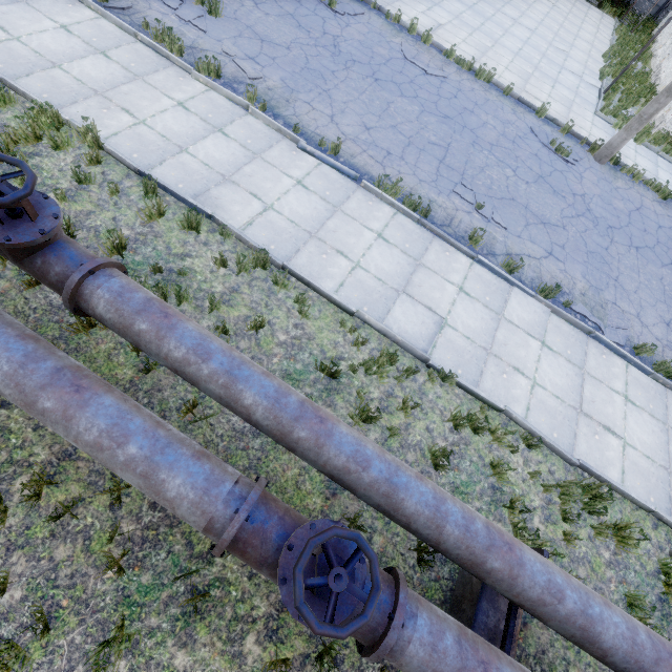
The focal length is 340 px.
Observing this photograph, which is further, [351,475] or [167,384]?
[167,384]

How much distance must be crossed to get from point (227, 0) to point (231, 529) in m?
13.1

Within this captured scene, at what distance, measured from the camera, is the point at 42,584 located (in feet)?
10.9

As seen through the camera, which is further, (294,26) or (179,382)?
(294,26)

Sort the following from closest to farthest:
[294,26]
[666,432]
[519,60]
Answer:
[666,432], [294,26], [519,60]

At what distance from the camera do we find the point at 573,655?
4395 millimetres

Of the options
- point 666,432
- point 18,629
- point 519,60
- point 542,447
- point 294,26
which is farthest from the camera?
point 519,60

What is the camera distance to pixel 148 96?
6871mm

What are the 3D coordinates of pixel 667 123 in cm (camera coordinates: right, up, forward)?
(1388, 891, 1408)

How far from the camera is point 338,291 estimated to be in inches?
236

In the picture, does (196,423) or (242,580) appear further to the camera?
(196,423)

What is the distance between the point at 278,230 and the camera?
624cm

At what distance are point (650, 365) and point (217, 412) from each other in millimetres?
9103

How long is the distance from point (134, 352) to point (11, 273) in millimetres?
2001

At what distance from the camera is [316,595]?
245 cm

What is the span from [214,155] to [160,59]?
124 inches

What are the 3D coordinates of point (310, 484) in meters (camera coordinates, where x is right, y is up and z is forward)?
(-0.34, -1.96, 4.43)

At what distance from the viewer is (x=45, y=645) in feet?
10.4

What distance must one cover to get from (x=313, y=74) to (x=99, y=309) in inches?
351

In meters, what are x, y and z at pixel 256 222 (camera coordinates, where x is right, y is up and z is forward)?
(-1.46, 2.10, 6.18)

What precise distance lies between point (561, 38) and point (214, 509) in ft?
83.5

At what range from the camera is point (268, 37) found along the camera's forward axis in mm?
9227

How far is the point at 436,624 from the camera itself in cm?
304
